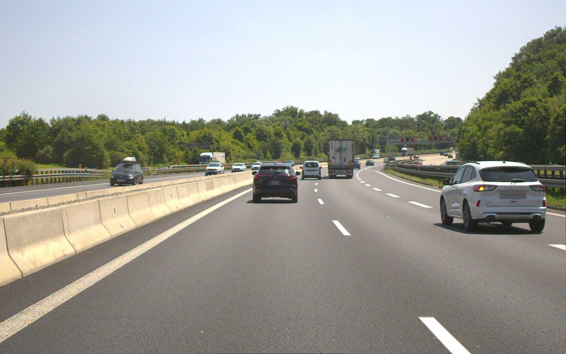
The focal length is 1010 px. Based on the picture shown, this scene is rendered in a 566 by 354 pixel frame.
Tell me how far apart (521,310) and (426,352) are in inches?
111

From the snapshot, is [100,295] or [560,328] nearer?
[560,328]

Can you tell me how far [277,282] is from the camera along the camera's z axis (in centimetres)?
1287

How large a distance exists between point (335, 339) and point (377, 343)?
1.60ft

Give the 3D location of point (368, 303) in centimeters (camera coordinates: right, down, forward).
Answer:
(96, 141, 1104)

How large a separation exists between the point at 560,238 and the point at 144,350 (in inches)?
582

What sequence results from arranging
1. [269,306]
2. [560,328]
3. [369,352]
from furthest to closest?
[269,306], [560,328], [369,352]

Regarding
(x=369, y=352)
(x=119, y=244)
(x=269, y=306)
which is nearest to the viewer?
(x=369, y=352)

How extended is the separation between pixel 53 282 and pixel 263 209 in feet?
66.8

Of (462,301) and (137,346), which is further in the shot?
(462,301)

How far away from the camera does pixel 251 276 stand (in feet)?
44.8

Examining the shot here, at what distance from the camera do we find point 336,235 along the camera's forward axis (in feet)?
70.0

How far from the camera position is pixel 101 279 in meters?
13.1

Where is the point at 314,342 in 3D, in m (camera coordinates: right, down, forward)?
(0.29, 1.45, 8.74)

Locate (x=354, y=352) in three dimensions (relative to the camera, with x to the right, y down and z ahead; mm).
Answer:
(595, 1440, 8162)

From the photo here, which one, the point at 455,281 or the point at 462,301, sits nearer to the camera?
the point at 462,301

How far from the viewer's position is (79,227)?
57.0 ft

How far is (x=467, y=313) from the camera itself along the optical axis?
10.6 m

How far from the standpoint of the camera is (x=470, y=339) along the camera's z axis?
347 inches

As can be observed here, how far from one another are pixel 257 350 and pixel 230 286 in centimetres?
429

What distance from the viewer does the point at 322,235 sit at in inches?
838

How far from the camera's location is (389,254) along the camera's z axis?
17271 mm

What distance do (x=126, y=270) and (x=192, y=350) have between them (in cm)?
632
